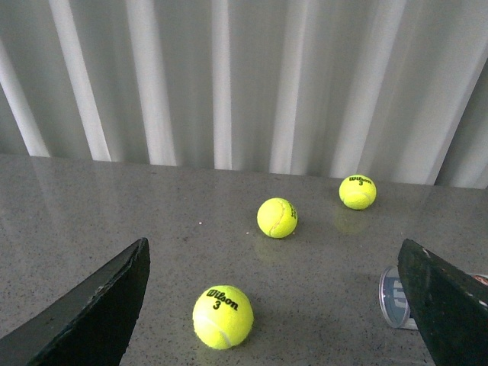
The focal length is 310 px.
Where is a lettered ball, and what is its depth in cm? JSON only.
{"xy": [358, 188], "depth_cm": 57.1}
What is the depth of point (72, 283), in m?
0.412
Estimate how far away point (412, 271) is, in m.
0.092
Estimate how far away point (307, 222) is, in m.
0.559
